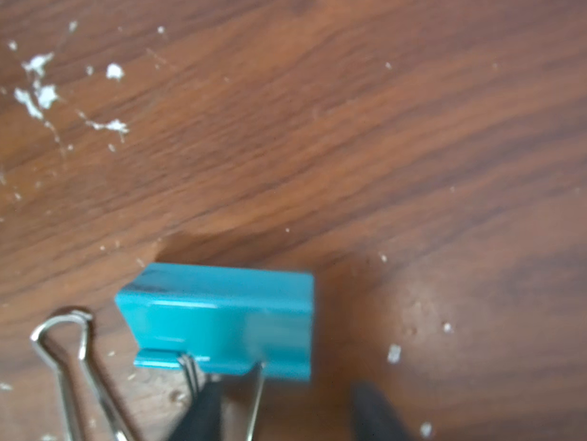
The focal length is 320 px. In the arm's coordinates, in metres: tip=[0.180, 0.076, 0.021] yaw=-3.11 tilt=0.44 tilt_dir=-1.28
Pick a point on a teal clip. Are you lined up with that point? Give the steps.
Teal clip: at (222, 322)
Going straight down, the gripper lands at: (284, 391)
Offset right in the picture ≈ -0.016 m
Offset up in the picture ≈ 0.025 m
Picture right, in the arm's axes = (cos(yaw), sin(yaw)) = (cos(-3.11), sin(-3.11)) = (-1.000, -0.032)
Picture up, in the arm's axes = (-sin(yaw), cos(yaw)) = (0.032, -1.000)
Move = offset right × picture right + offset up × picture up = -0.016 × (-1.000, -0.032) + 0.025 × (0.032, -1.000) = (0.017, -0.024) m
Target = tip + move = (0.180, 0.076) + (0.017, -0.024) = (0.197, 0.052) m
Distance to move = √(0.017² + (-0.024)²) = 0.029 m
Lined up (within 0.02 m)? 0.029 ≥ 0.02, so no
